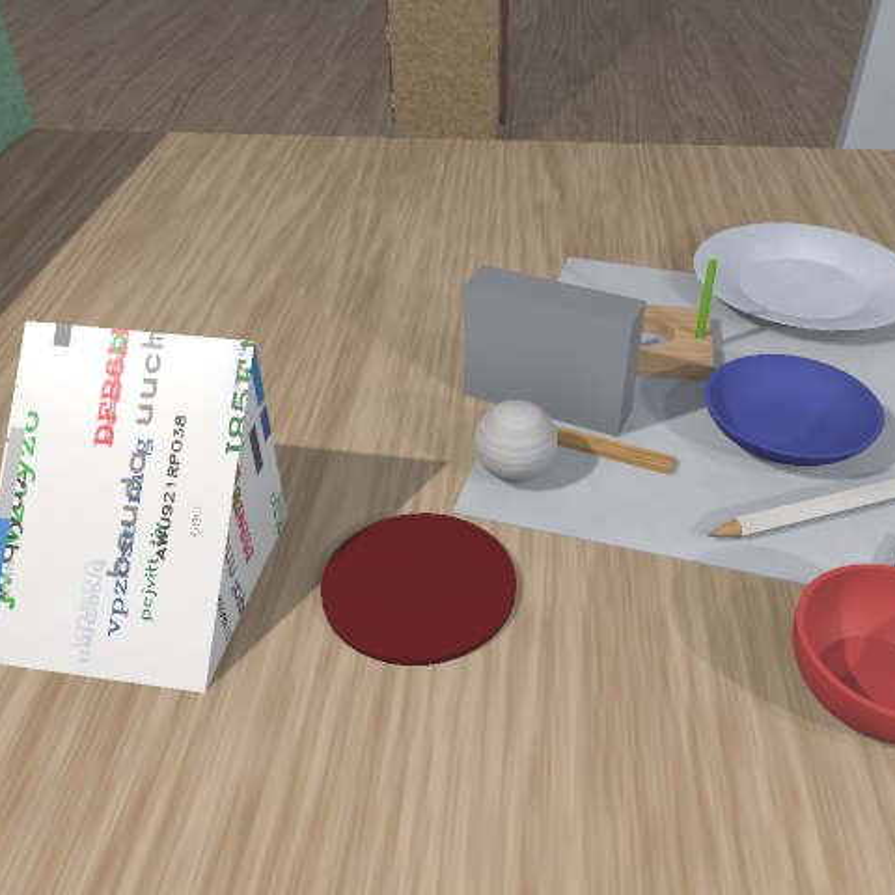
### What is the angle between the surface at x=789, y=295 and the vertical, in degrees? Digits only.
90

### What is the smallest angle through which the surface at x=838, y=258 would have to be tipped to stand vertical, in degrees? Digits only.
67

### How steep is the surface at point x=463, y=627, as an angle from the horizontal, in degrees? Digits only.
0

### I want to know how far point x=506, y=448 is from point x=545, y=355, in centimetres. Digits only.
7

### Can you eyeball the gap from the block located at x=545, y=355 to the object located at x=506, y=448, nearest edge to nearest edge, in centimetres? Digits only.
3

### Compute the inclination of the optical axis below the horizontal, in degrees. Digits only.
39

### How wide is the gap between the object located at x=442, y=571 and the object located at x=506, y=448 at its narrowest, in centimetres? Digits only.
3

